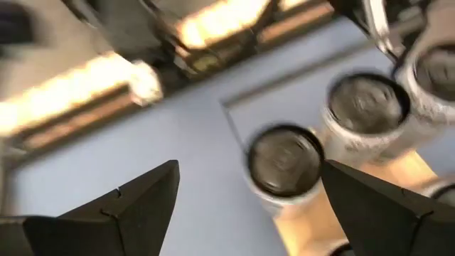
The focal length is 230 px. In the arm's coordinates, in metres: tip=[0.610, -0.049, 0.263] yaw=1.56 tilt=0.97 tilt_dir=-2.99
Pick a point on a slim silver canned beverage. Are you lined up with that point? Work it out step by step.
Slim silver canned beverage: at (365, 111)
Going straight down, the gripper lands at: (262, 200)
Offset right in the image ≈ 0.076 m
Offset up in the image ≈ 0.054 m
Image right, in the arm's axes = (cos(yaw), sin(yaw)) = (cos(1.56), sin(1.56)) = (0.011, 1.000)
Image up, in the arm's axes = (-sin(yaw), cos(yaw)) = (-1.000, 0.011)
Move = offset right × image right + offset up × image up = 0.076 × (0.011, 1.000) + 0.054 × (-1.000, 0.011) = (-0.053, 0.077) m
Target = tip + move = (0.610, -0.049) + (-0.053, 0.077) = (0.557, 0.028) m
Distance to move = √((-0.053)² + 0.077²) = 0.093 m
Lined up (within 0.02 m)? 0.093 ≥ 0.02, so no
